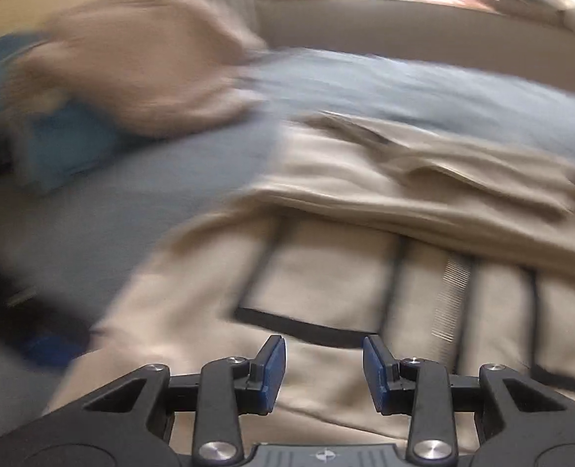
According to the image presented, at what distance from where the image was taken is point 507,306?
22.9 cm

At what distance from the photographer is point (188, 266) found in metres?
0.304

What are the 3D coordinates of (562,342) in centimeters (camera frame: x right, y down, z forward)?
(19.3, 7.5, 19.8)

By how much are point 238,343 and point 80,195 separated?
0.354 metres

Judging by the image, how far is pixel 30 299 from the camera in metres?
0.301

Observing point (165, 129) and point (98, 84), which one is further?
point (165, 129)

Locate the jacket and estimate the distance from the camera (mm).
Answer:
(354, 289), 267 mm

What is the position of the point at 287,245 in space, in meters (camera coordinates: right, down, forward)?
(0.000, 0.010, 0.313)

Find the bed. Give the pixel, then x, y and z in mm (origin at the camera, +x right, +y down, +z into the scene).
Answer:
(427,85), at (266, -295, 644)

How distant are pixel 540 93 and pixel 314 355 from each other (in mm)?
774

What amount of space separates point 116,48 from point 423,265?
540 mm

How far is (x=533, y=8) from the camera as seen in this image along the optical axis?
106.2 cm

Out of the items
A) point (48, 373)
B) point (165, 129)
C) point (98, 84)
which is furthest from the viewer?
point (165, 129)

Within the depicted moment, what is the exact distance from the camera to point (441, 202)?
0.331m

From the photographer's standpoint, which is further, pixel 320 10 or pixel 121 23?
pixel 320 10

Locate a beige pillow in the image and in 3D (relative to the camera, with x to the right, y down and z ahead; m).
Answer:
(146, 65), at (-0.230, -0.269, 0.517)

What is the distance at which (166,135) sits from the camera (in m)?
0.554

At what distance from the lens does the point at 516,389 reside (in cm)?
7.0

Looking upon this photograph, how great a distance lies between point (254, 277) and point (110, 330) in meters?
0.122

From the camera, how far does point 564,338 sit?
200 millimetres
